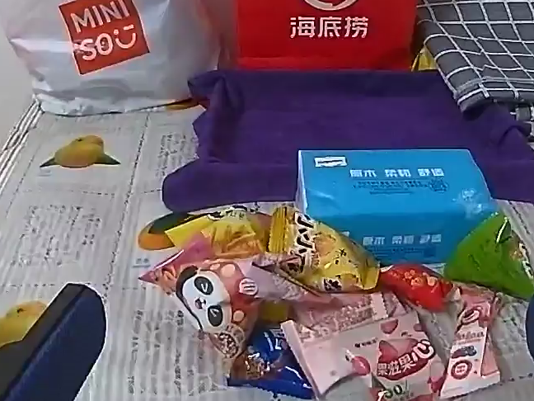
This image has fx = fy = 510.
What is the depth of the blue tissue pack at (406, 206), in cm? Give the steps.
Actual size ≈ 15.7 cm
Edge pixels: (299, 207), (497, 206)
Size in pixels = √((497 - 299)² + (207 - 206)²) = 198 px
Distance from the camera = focal length · actual size / size in pixels = 510 · 15.7 / 198 = 40.4 cm
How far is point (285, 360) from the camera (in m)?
0.30
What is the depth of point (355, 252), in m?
0.35
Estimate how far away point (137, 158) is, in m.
0.51
